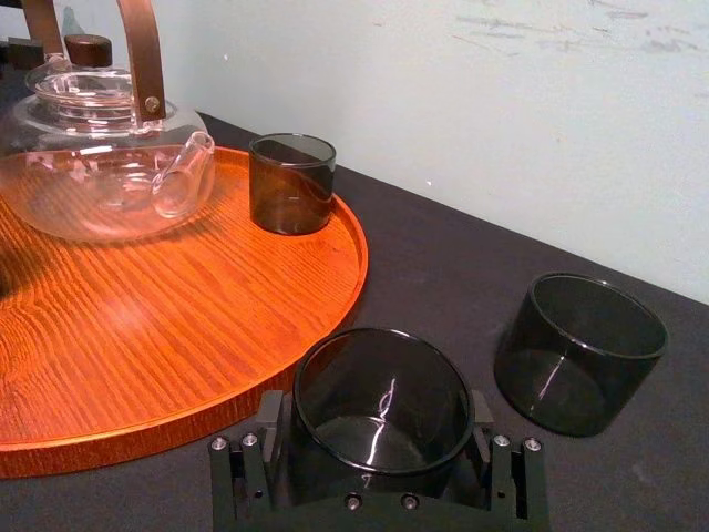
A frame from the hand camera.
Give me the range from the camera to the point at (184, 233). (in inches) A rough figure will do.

approx. 13 in

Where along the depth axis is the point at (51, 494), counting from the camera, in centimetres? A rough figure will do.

approx. 17 cm

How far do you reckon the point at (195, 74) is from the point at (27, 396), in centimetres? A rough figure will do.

approx. 50 cm

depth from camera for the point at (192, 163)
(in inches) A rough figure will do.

approx. 11 in

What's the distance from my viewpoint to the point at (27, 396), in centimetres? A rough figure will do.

approx. 20 cm

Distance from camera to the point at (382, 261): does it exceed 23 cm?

yes

